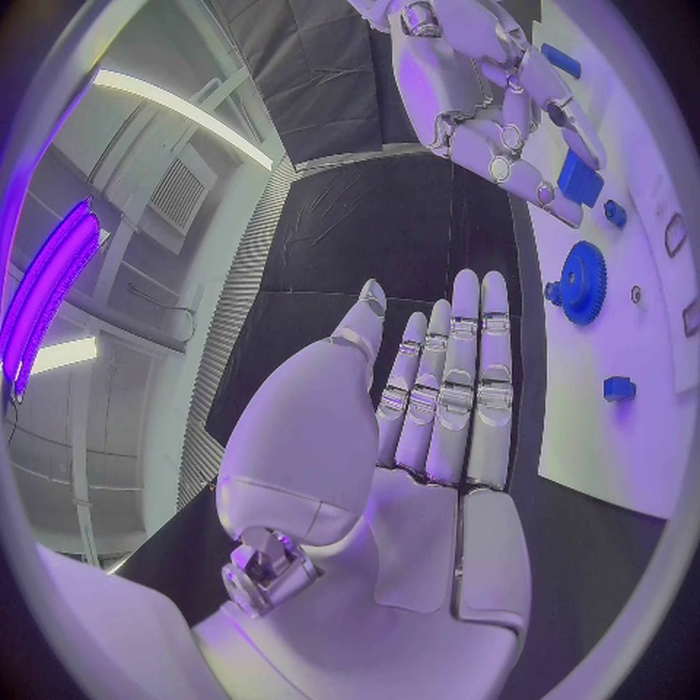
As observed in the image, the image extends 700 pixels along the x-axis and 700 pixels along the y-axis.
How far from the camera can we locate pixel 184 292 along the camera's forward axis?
135.9cm

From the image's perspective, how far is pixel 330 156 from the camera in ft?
3.68

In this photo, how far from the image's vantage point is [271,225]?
1.18 m

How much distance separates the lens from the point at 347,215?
3.028 ft

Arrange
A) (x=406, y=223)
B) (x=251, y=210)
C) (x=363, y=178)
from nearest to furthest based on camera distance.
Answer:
(x=406, y=223) → (x=363, y=178) → (x=251, y=210)

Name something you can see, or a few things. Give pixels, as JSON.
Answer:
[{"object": "gear", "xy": [584, 282]}]

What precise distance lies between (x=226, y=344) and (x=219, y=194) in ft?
4.73

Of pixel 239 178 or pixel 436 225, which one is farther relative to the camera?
pixel 239 178

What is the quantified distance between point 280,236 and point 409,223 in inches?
30.53

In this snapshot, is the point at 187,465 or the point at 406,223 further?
the point at 187,465

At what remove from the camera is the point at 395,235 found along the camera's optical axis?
31.36 inches

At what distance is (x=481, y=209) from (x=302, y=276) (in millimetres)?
890

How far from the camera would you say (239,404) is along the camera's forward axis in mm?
883

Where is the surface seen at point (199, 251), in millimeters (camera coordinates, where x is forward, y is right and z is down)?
(1397, -1425, -754)

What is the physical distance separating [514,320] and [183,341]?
2140 mm

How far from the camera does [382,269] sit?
786mm

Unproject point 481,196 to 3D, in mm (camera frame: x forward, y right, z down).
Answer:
(687, 592, -583)

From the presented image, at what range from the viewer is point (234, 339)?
3.530ft
